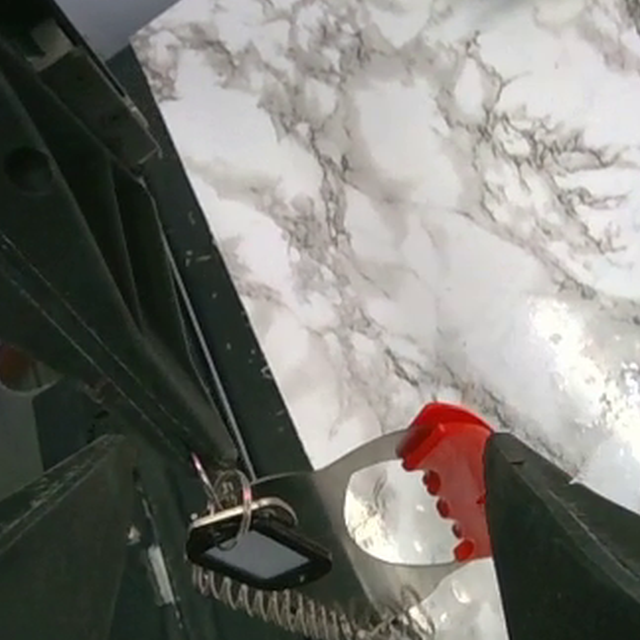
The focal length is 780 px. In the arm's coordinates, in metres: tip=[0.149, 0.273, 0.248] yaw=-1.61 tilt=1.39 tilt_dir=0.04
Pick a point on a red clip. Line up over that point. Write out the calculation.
Red clip: at (443, 445)
Where the gripper would land: (538, 633)
Gap right in the image ≈ 0.010 m (measured in the arm's xy plane; from this camera angle, the point appears left of the landing spot)
Gap up in the image ≈ 0.023 m
Image right, in the arm's axes = (cos(yaw), sin(yaw)) = (cos(-1.61), sin(-1.61)) = (-0.039, -0.999)
Image up, in the arm's axes = (-sin(yaw), cos(yaw)) = (0.999, -0.039)
Move = gap right * image right + gap up * image up = 0.010 * (-0.039, -0.999) + 0.023 * (0.999, -0.039) = (0.023, -0.011) m
Goal = tip + move = (0.149, 0.273) + (0.023, -0.011) = (0.172, 0.262) m
Length of the move = sqrt(0.023^2 + (-0.011)^2) = 0.025 m
Lined up to begin with (within 0.02 m)? 0.025 >= 0.02, so no
